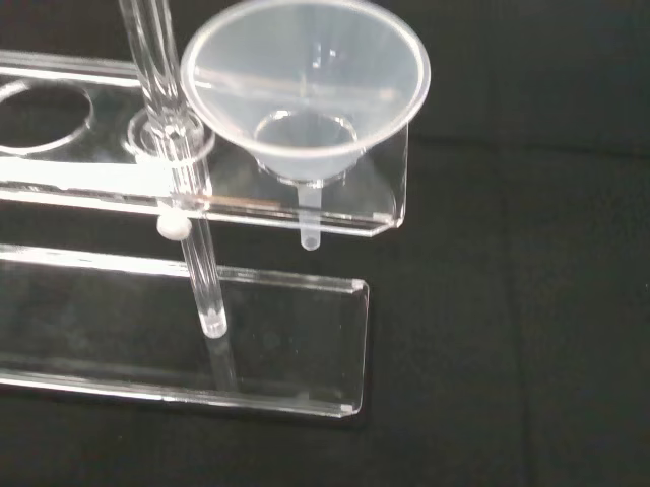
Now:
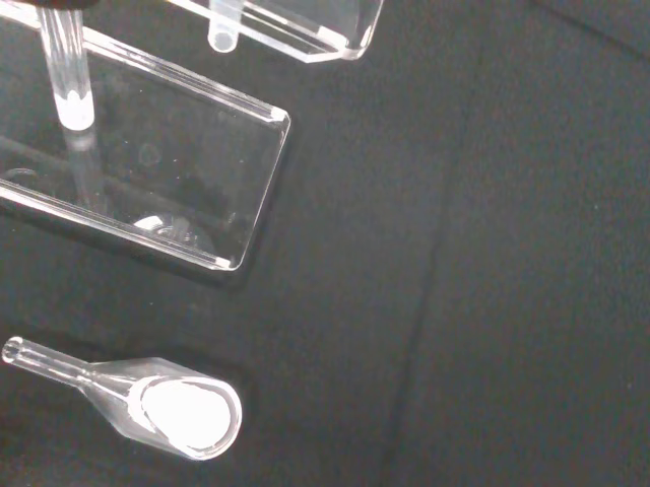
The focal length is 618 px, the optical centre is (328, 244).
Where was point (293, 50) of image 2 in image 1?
[359, 231]
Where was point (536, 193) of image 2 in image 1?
[590, 288]
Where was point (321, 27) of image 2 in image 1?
[374, 213]
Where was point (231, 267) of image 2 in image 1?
[354, 410]
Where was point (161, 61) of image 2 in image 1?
[263, 270]
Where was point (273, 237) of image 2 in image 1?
[380, 380]
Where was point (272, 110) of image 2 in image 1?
[352, 282]
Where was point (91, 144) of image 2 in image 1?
[228, 344]
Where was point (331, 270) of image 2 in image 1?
[435, 395]
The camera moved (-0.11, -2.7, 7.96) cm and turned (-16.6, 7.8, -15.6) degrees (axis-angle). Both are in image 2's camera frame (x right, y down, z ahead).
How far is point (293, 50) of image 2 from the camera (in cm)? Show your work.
Same point in image 1: (359, 231)
Lens distortion: small
Without the rotation = (359, 231) rotated by (16.6, -7.8, 15.6) degrees = (302, 45)
Disparity in x = 302 − 293 = 9 px, too small to triangulate
Estimated depth ≈ 15.2 cm
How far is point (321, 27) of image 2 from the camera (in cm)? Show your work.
Same point in image 1: (374, 213)
Lens distortion: small
Without the rotation = (374, 213) rotated by (16.6, -7.8, 15.6) degrees = (323, 31)
Disparity in y = 31 − 27 = 4 px, too small to triangulate
Estimated depth ≈ 14.7 cm
